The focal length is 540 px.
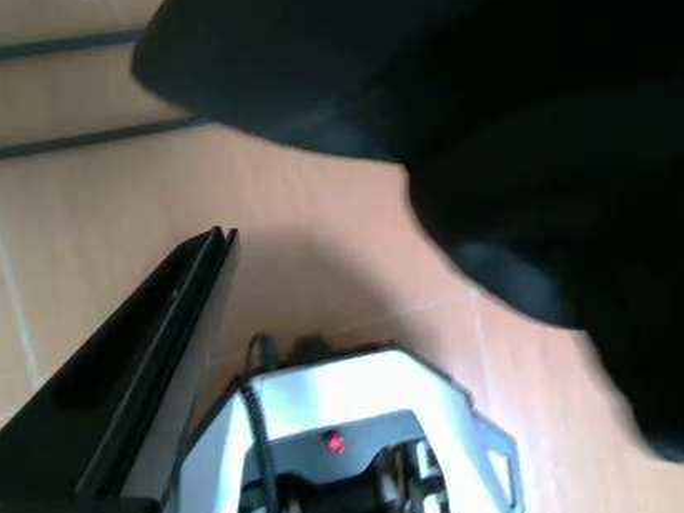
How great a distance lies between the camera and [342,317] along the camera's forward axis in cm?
109.8

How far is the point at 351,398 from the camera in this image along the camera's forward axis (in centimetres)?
83.6

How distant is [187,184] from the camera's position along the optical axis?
1046 mm

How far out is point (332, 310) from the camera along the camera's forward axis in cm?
109.4

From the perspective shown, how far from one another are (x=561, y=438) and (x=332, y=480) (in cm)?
62.8

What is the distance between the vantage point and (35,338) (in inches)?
39.83

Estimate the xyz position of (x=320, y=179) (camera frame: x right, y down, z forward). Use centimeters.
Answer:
(-4.2, -15.3, 108.7)

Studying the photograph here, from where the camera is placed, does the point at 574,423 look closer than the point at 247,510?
No

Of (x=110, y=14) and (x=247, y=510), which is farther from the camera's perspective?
(x=110, y=14)

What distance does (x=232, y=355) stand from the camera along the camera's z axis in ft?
3.481

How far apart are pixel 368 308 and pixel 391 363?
0.269 meters

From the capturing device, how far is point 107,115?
1017 millimetres

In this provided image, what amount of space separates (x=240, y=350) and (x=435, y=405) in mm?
402

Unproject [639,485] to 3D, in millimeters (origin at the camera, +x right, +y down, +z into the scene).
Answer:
(715, 552, 1227)

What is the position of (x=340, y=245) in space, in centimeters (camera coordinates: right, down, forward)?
(-0.3, -2.2, 109.7)

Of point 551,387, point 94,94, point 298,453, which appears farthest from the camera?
point 551,387

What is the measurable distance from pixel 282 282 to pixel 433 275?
314mm

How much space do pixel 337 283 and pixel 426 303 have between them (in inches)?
7.70

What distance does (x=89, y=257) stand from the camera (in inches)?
40.26

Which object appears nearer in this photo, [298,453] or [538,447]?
[298,453]

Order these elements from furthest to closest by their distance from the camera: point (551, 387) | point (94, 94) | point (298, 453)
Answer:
point (551, 387)
point (94, 94)
point (298, 453)

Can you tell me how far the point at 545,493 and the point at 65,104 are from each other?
1.258 meters

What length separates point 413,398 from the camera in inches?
33.73
